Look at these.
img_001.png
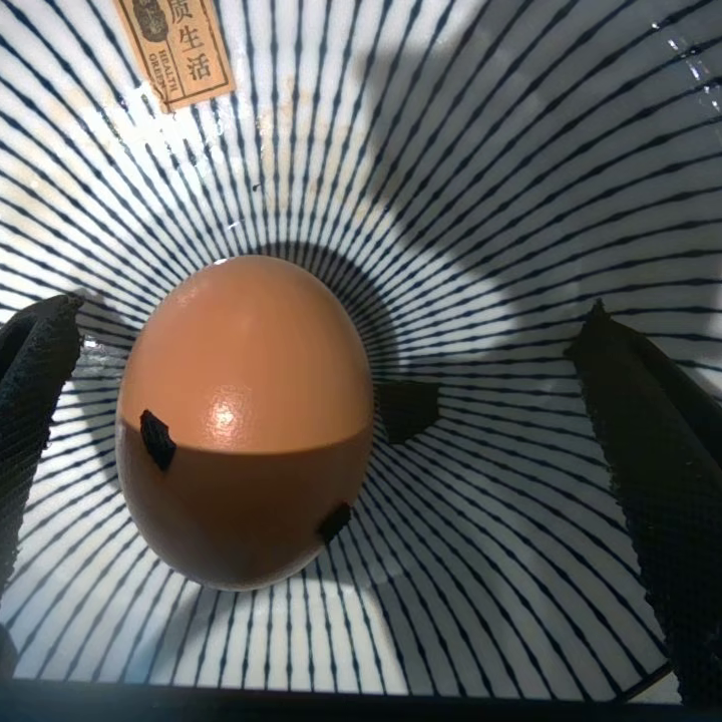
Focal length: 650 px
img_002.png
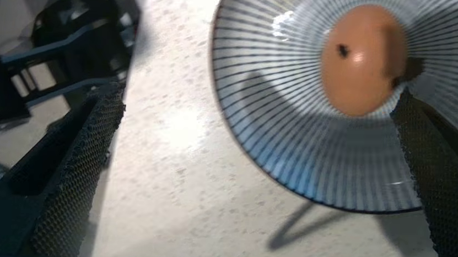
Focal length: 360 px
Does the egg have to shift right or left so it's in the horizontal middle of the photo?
Left.
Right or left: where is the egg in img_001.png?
Left.
